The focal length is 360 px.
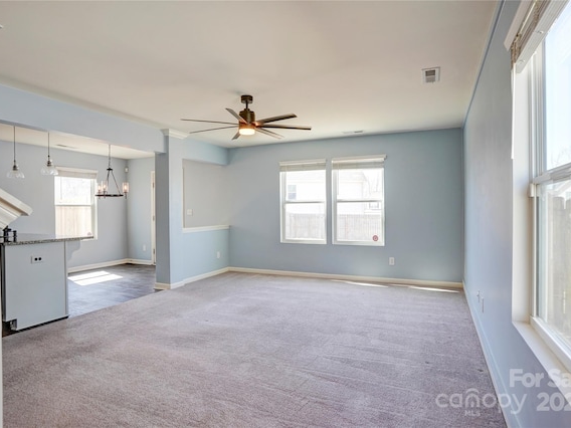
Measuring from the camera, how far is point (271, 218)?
6.76m

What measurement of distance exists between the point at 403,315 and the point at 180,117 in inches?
149

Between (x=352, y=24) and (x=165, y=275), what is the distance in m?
4.57

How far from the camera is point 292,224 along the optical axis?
667cm

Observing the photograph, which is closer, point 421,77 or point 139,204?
point 421,77

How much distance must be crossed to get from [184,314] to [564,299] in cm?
377

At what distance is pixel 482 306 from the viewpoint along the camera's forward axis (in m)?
3.14

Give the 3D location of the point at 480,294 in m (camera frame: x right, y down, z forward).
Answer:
(1.82, 0.76, 3.28)

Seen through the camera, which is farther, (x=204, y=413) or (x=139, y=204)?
(x=139, y=204)

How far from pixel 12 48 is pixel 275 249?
15.8 feet

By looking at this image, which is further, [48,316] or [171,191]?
[171,191]

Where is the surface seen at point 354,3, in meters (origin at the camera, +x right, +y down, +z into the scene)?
(0.43, -1.30, 2.18)

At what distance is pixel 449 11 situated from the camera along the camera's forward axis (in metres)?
2.28

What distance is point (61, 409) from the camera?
2.28 m

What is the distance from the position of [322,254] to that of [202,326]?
3.00 meters

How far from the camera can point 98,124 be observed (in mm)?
4499

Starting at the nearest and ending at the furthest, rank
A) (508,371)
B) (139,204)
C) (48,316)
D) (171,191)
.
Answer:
(508,371) → (48,316) → (171,191) → (139,204)

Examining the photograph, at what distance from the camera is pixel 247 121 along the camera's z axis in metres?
3.75

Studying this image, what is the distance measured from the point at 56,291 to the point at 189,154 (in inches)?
113

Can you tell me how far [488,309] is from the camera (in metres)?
2.78

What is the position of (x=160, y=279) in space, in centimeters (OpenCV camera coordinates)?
(-199, 105, 568)

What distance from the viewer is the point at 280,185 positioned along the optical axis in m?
6.68

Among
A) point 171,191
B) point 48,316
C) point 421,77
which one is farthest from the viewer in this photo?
point 171,191
